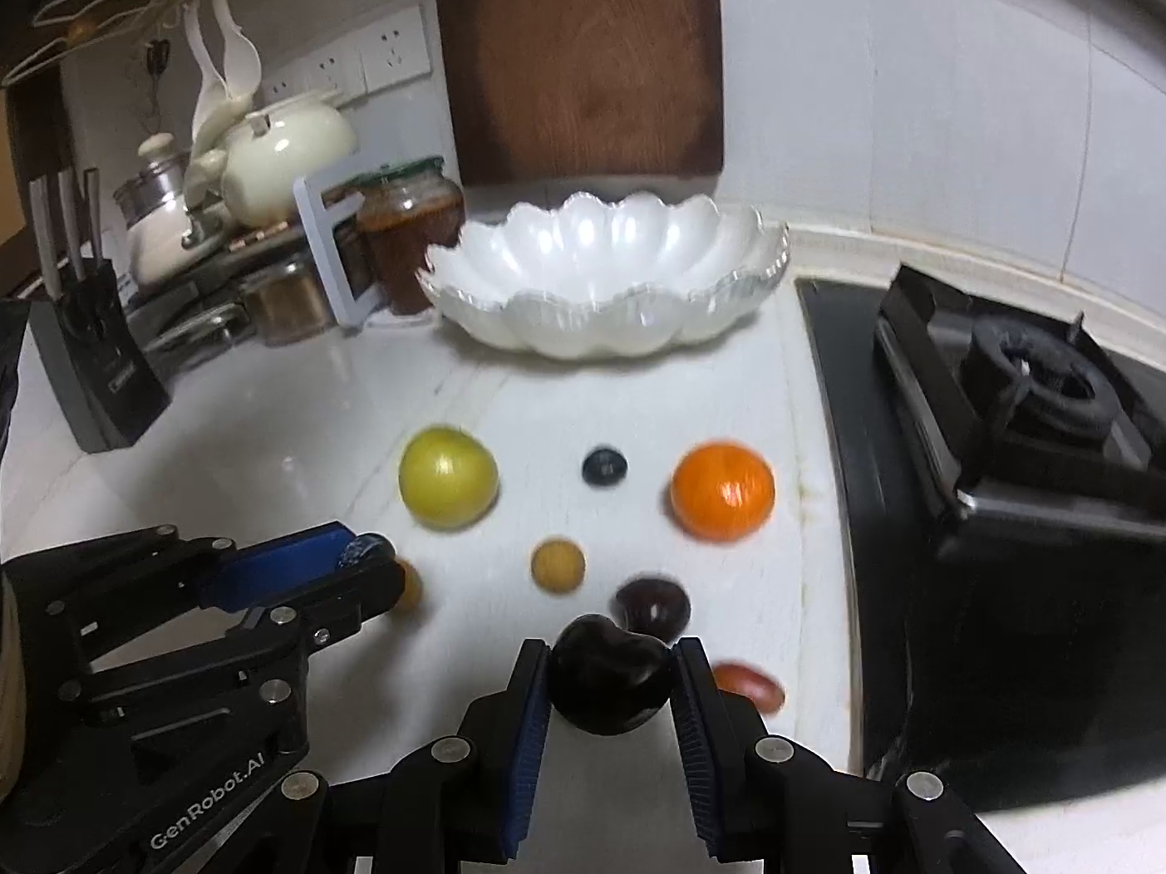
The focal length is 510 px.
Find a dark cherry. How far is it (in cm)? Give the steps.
Pixel: (610, 680)
Opposite edges: (550, 653), (662, 703)
Span in the image = √((662 - 550)² + (703 - 653)²) = 123 px
Physical span ≈ 2.8 cm
Distance = focal length · physical span / span in the image = 510 · 2.8 / 123 = 11.6 cm
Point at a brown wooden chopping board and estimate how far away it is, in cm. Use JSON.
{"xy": [545, 95], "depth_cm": 35.6}
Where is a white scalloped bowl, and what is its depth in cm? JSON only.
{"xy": [628, 267], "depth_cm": 43.8}
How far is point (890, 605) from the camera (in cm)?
18.4
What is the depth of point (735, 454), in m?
0.210
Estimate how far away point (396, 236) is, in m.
0.365
